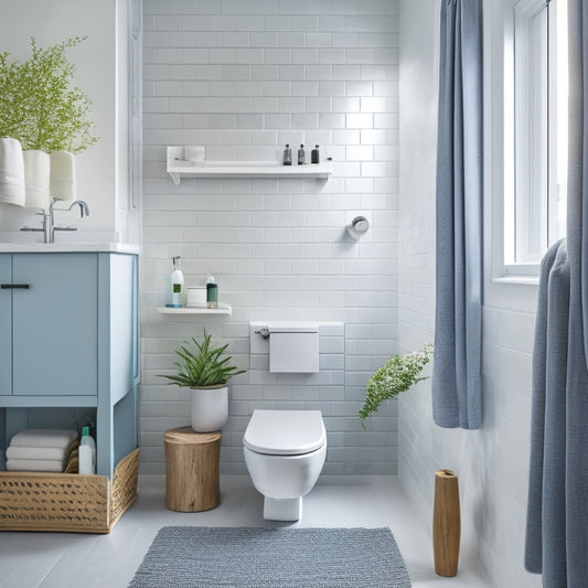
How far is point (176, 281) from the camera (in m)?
3.635
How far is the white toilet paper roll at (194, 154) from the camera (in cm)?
360.4
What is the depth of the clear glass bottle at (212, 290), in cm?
363.1
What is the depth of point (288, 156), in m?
3.648
